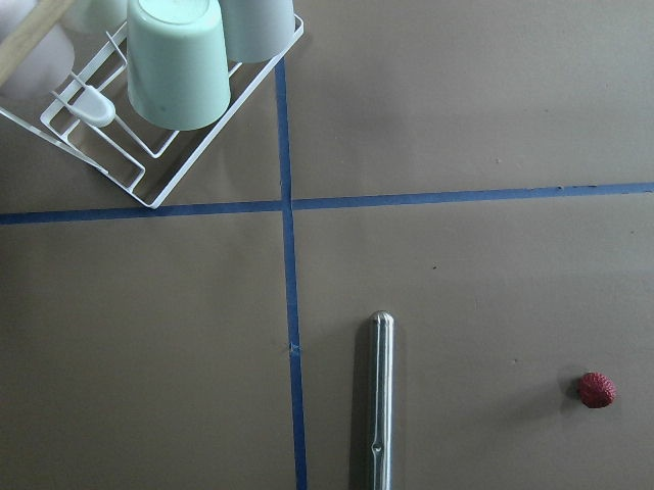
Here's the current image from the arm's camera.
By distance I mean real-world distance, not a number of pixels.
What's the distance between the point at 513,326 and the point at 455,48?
274mm.
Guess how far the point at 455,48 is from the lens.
463mm.
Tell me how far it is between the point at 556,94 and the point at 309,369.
357mm.
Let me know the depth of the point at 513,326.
446mm.
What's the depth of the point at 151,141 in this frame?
441mm.
